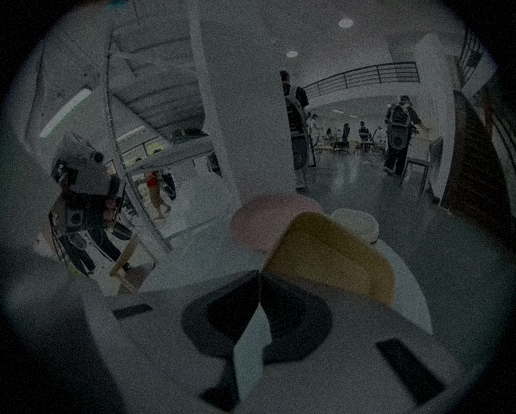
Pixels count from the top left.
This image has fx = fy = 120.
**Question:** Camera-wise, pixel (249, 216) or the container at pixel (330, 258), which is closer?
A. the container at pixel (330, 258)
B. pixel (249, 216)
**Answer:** A

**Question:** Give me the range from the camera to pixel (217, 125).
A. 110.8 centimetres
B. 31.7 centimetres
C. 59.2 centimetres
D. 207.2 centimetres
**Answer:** B

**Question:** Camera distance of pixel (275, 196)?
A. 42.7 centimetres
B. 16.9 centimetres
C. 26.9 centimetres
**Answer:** A

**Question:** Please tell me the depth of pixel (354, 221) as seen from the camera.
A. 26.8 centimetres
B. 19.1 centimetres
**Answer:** B

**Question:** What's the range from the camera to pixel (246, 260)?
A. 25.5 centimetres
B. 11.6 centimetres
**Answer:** A

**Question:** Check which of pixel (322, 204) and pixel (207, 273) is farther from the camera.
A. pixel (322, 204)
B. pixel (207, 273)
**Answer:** A

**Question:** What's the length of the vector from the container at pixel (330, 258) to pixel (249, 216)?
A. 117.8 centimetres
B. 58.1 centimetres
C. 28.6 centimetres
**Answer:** C

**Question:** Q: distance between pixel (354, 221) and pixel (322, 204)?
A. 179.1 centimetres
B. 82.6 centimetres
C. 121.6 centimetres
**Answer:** C

